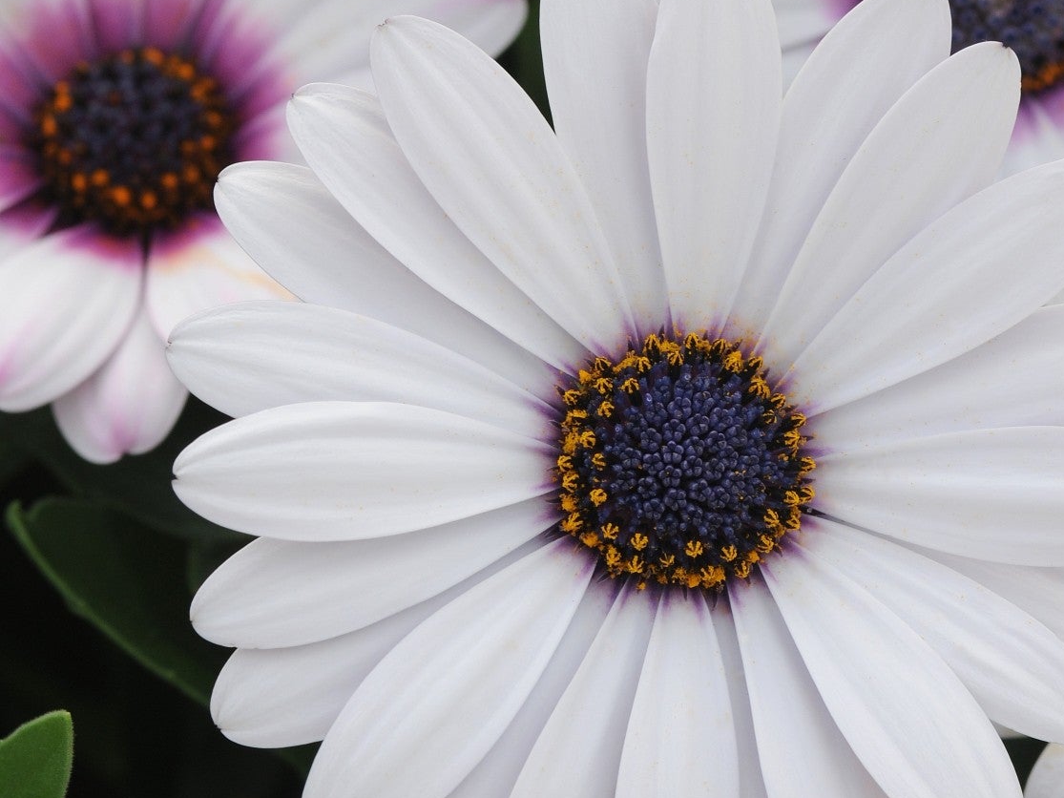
Less than 4 inches from the camera: is that where the flower disc floret at 682,462 is? (Y/N) N.
What is the distance between the camera and the point at 671,199? In inches, please. Number only. 7.3
What depth would a depth sensor at the camera report for the white flower with blue eye at 678,467? In inches, please. Number only. 7.4
From where this photo was taken, how far away is the point at 259,592? In inches, please. Number only. 6.9
Find the depth of the point at 377,338. In inches, please. Number only. 7.1
how far is the flower disc floret at 682,462 from the point at 671,199 in real life
In inches, please. Number only. 0.6
Is the point at 802,668 less than 4.2 inches from the camera? (Y/N) N.
The point at 377,338 from the white flower with blue eye at 678,467, distance? In inches, please. Number only. 0.8
